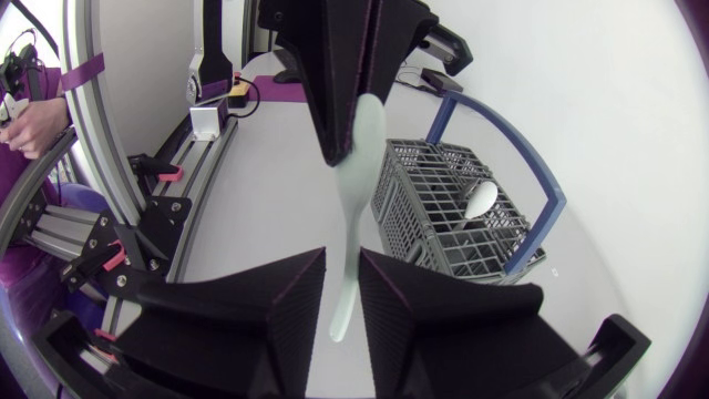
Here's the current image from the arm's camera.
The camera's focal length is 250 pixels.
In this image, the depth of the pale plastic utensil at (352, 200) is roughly 3 inches.
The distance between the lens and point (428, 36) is 5 inches.
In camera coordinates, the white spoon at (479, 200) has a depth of 9 inches.
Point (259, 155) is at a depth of 18 inches.
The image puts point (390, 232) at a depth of 13 inches.
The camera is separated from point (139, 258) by 8 inches.
